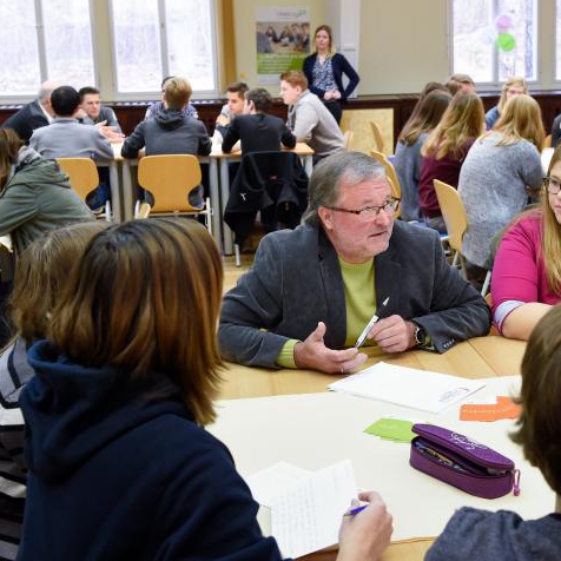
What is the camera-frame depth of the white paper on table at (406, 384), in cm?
227.5
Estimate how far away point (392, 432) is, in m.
2.008
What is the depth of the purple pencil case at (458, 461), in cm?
173.7
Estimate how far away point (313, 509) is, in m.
1.674
